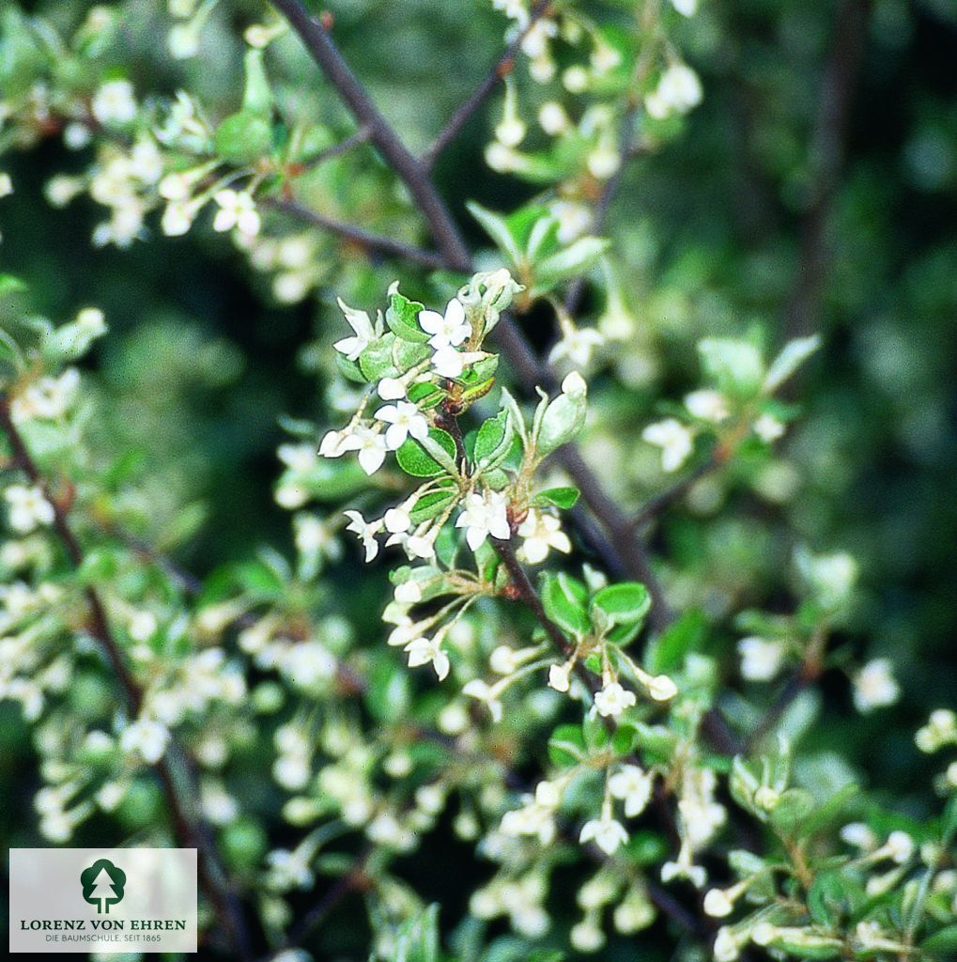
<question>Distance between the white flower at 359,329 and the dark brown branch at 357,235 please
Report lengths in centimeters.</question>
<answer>9.6 cm</answer>
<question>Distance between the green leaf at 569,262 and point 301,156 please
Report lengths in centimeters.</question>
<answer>7.4 cm</answer>
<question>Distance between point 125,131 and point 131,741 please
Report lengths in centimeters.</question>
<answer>16.3 cm</answer>
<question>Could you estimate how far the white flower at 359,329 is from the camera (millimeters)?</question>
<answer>352 mm</answer>
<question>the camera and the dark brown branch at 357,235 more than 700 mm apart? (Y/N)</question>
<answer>N</answer>
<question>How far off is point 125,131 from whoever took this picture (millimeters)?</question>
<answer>463 mm</answer>
